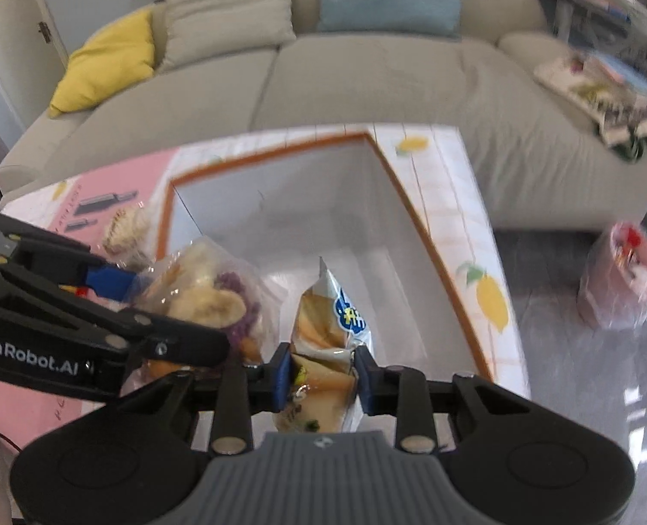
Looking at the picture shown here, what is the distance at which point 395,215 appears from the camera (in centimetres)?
28.8

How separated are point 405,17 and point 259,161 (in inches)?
32.30

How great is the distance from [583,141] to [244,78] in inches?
31.93

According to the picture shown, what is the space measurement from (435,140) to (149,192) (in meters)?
0.482

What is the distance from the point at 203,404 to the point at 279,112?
1.971 feet

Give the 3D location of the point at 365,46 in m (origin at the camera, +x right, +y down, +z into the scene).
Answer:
(0.110, -0.576, 0.713)

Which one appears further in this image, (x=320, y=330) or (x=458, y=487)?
(x=320, y=330)

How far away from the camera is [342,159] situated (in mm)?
330

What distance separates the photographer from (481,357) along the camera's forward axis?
177 millimetres

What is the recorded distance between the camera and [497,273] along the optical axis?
0.344 metres

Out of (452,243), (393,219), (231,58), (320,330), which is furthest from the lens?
(231,58)

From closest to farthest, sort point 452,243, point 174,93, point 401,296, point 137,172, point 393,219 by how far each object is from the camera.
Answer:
1. point 393,219
2. point 401,296
3. point 452,243
4. point 137,172
5. point 174,93

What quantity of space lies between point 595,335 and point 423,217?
0.720 metres

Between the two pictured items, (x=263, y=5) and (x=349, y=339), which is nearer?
(x=349, y=339)

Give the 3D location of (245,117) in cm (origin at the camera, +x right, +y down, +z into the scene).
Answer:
(-15.9, -29.9, 60.4)

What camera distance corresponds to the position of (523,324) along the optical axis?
0.692 m

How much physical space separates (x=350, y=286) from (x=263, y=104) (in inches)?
18.88

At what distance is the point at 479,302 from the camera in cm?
31.5

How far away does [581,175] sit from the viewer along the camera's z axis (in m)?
0.523

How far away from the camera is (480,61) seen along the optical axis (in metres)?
0.624

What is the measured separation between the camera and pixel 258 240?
0.387m

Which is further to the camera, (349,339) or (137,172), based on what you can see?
(137,172)

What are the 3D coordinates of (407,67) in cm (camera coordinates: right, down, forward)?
(18.7, -44.2, 61.6)
